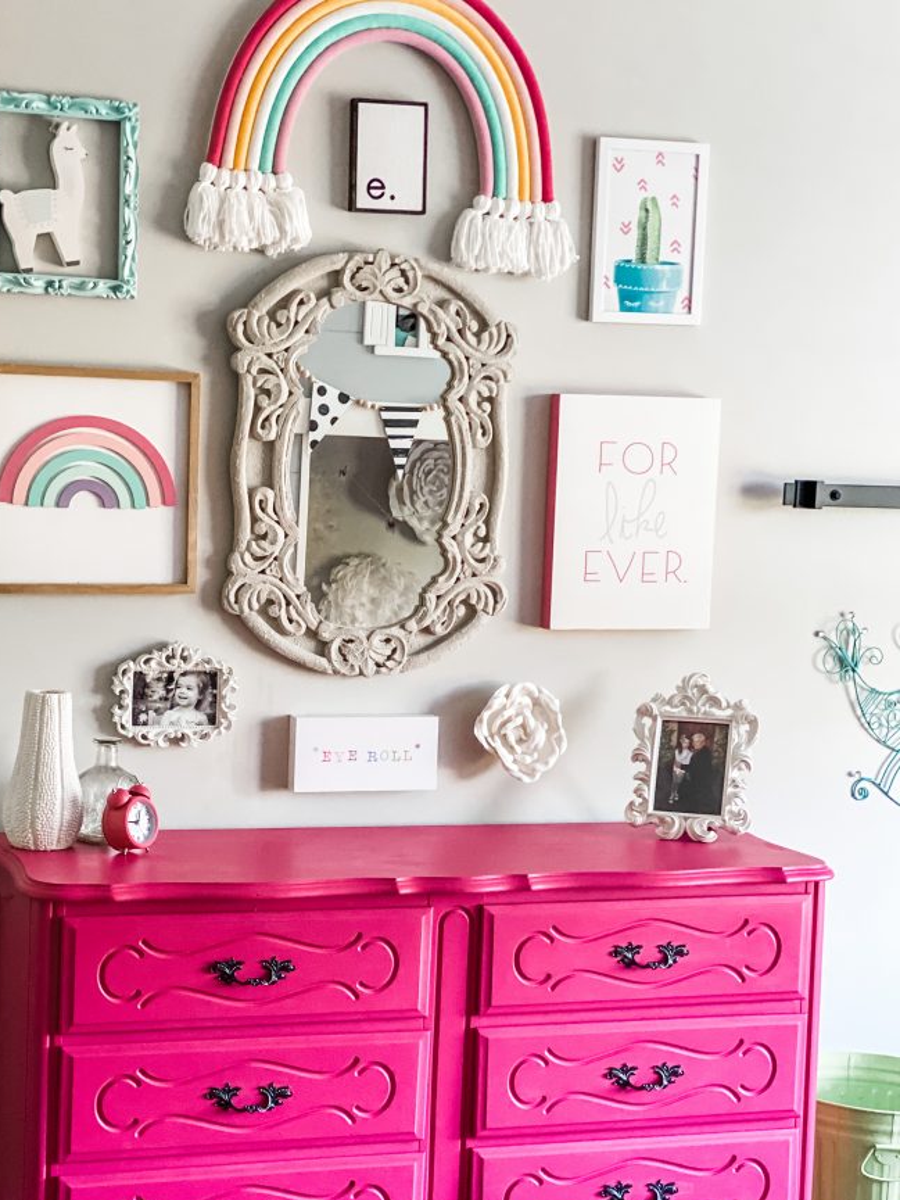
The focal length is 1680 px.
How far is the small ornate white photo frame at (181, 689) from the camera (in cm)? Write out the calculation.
Edges: (111, 690), (236, 690)
Physical size: about 21.6 cm
Size in pixels = 236 - 111 = 125 px
Distance = focal length * physical size / size in pixels = 1680 * 21.6 / 125 = 290.3 cm
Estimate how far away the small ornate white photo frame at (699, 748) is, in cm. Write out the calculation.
Edges: (692, 674), (694, 842)
Physical size: about 29.5 cm
Size in pixels = sqrt((694 - 692)^2 + (842 - 674)^2) = 168 px
Distance = focal length * physical size / size in pixels = 1680 * 29.5 / 168 = 295.0 cm
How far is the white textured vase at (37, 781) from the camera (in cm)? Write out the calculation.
Edges: (42, 691), (42, 851)
Physical size: about 25.2 cm
Size in pixels = 851 - 691 = 160 px
Distance = focal length * physical size / size in pixels = 1680 * 25.2 / 160 = 264.6 cm
